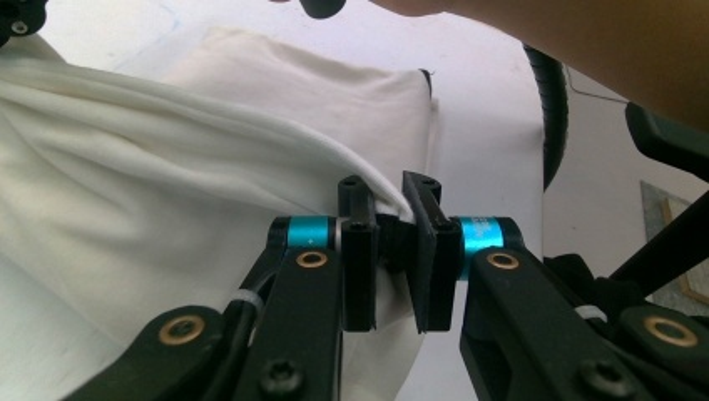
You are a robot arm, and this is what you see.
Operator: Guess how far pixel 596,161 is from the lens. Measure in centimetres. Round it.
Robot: 134 centimetres
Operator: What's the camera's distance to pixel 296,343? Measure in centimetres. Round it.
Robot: 5 centimetres
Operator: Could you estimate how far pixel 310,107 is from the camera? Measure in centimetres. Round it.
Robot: 25 centimetres
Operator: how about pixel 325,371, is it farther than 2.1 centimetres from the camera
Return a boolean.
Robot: true
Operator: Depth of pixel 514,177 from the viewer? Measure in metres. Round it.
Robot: 0.26 metres
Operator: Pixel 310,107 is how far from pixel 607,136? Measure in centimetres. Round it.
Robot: 162 centimetres
